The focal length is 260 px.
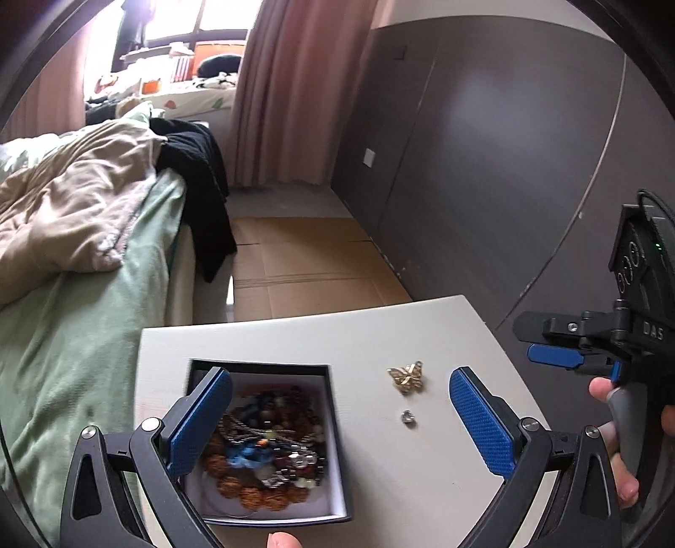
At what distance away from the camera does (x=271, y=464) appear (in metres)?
0.14

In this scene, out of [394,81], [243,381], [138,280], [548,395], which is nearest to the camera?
[243,381]

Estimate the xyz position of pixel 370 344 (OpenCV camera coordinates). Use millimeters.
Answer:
(33, 55, 277)

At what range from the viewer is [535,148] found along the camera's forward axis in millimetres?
445

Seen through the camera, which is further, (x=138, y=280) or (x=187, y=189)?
(x=187, y=189)

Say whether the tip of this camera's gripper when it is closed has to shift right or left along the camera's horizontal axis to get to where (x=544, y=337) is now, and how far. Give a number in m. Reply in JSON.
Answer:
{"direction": "right", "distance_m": 0.114}

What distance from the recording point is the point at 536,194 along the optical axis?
0.48 meters

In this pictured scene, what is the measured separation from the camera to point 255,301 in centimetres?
85.0

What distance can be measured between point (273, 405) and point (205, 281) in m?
0.82

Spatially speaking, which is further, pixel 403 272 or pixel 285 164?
pixel 285 164

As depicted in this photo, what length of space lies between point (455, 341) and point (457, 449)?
14.0cm

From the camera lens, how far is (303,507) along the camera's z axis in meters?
0.14

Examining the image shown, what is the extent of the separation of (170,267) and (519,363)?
916 mm

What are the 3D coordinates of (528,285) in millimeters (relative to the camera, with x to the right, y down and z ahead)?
(490, -20, 543)

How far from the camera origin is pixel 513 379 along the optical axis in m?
0.27

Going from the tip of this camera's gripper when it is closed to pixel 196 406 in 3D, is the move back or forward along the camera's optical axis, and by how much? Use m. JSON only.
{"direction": "back", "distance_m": 0.056}

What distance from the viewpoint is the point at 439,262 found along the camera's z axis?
0.85 meters

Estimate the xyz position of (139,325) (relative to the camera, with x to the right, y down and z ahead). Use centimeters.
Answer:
(-23.0, 3.7, 23.2)

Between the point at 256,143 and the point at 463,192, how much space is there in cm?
111.6

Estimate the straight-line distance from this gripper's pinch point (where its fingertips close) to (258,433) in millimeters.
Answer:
90

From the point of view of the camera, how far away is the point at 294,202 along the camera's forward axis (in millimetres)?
1412

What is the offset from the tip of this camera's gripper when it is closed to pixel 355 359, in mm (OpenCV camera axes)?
(16, 33, 128)

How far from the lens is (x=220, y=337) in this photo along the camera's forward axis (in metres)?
0.24

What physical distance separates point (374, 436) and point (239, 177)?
150.1cm

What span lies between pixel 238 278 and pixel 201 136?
575 mm

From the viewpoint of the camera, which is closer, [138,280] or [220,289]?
[138,280]

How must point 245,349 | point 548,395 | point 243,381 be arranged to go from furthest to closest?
1. point 548,395
2. point 245,349
3. point 243,381
